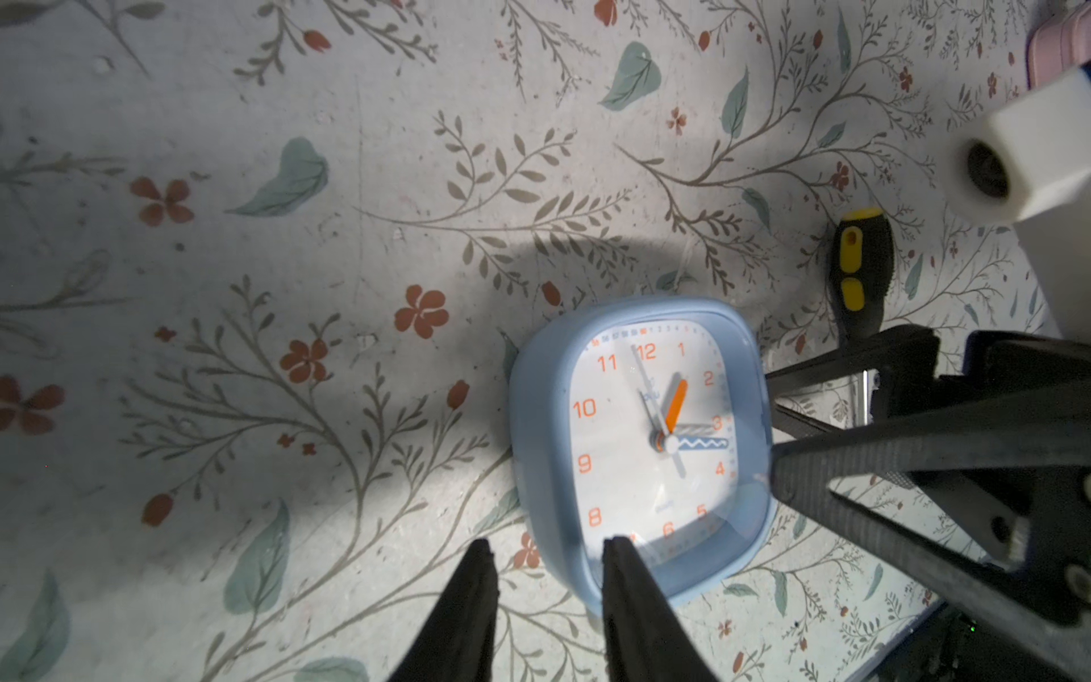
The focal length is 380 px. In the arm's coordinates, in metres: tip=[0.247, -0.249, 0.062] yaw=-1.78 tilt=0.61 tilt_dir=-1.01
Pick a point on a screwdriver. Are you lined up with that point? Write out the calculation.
Screwdriver: at (860, 278)
Where the gripper would land, going straight down: (485, 484)
Offset right in the picture ≈ 0.199 m
Offset up in the picture ≈ 0.074 m
Picture right, in the arm's axes = (cos(yaw), sin(yaw)) = (cos(-1.78), sin(-1.78)) = (-0.208, -0.978)
Picture up, in the arm's axes = (-sin(yaw), cos(yaw)) = (0.978, -0.208)
Move = offset right × picture right + offset up × picture up = 0.199 × (-0.208, -0.978) + 0.074 × (0.978, -0.208) = (0.031, -0.210) m
Goal = tip + move = (0.247, -0.249) + (0.031, -0.210) = (0.278, -0.459) m
Length of the move = √(0.031² + (-0.210)²) = 0.212 m
Lined up (within 0.02 m)? 0.212 ≥ 0.02, so no
